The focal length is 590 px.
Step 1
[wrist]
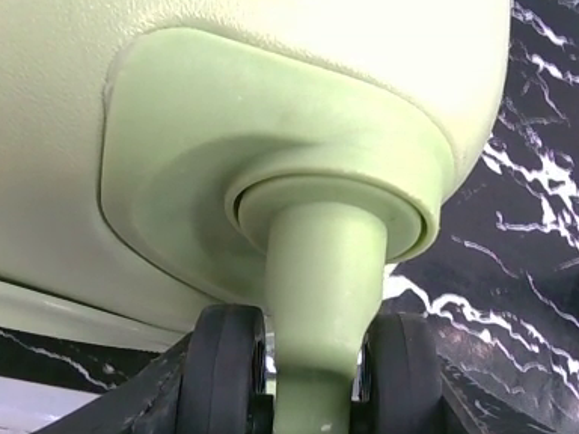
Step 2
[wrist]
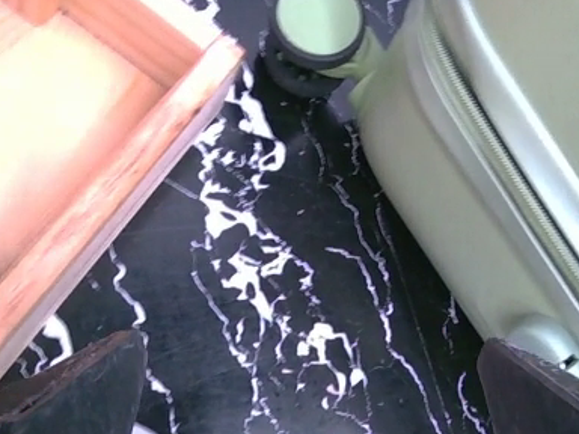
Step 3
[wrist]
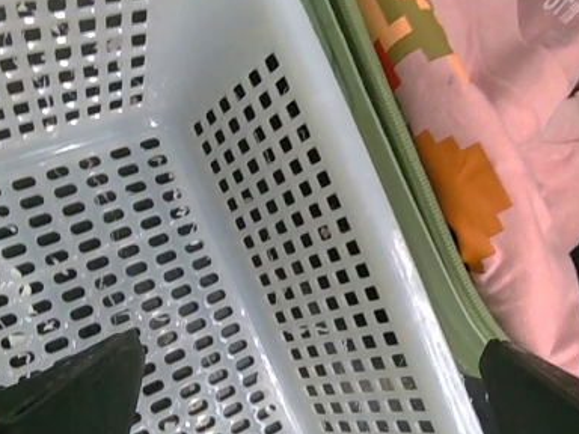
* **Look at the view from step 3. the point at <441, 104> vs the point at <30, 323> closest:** the point at <441, 104>
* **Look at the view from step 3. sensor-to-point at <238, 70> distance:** 26.2 cm
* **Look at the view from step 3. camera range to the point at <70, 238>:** 28.6 cm
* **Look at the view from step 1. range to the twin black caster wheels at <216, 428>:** 8.4 cm
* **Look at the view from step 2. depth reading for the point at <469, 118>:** 25.0 cm
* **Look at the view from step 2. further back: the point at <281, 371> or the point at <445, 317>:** the point at <445, 317>
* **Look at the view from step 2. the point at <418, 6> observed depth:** 27.8 cm
